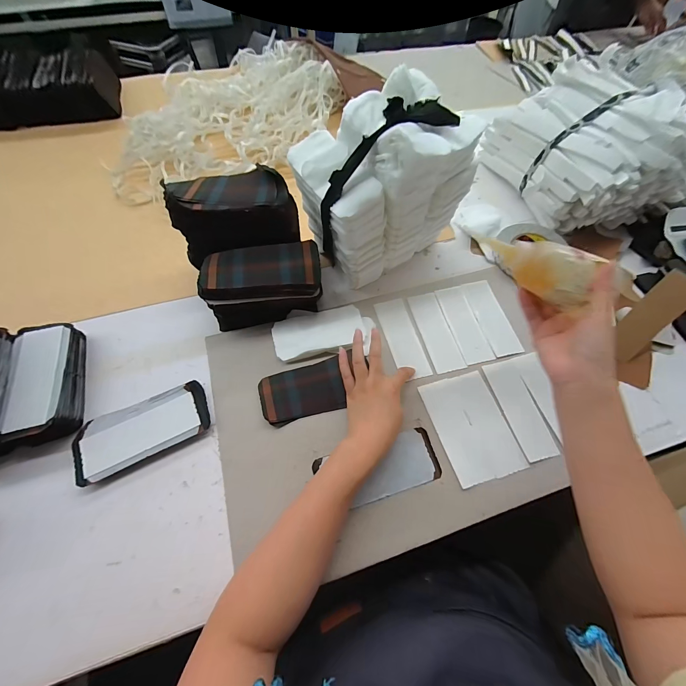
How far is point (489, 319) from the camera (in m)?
0.519
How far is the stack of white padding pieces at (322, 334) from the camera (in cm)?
48.9
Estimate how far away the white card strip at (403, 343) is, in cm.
49.9
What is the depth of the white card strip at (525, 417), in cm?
44.5
